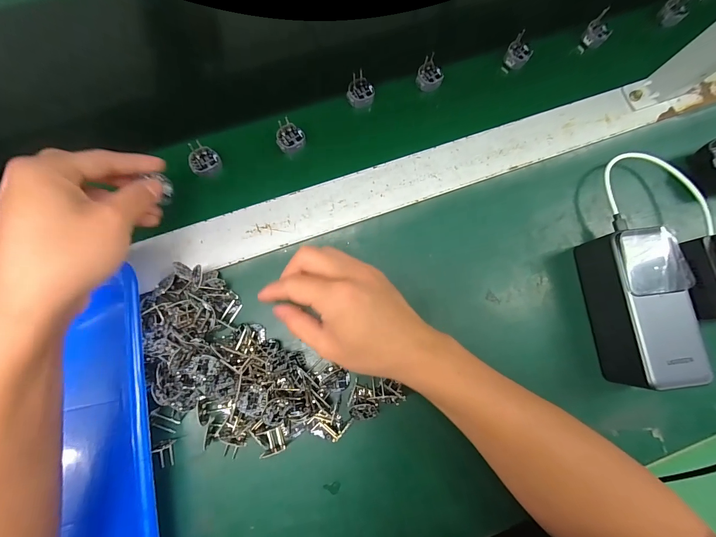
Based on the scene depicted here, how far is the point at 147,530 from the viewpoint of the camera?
9.65 inches

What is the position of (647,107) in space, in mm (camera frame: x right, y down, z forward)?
(305, -169, 346)

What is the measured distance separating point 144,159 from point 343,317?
199 millimetres

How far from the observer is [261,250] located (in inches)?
12.34

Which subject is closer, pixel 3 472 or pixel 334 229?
pixel 3 472

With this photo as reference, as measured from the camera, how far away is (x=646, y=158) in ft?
1.071

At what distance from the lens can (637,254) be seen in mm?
271

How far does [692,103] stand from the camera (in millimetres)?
349

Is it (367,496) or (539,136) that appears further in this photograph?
(539,136)

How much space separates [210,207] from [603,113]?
16.84 inches

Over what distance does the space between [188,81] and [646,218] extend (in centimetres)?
58.5

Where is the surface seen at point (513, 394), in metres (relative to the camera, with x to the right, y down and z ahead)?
(0.116, 0.094, 0.246)

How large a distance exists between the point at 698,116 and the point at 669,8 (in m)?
0.136

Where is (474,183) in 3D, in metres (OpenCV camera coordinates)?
(0.117, -0.086, 0.332)

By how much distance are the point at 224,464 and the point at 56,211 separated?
0.748ft

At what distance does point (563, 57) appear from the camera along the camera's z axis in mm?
410

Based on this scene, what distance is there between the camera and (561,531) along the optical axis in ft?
0.785

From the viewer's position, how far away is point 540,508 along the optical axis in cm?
24.3

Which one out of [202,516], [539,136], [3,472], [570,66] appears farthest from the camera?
[570,66]

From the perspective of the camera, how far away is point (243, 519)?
0.892ft

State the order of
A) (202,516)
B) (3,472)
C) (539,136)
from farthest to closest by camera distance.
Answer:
(539,136) → (202,516) → (3,472)

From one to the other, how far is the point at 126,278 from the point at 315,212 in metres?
0.173
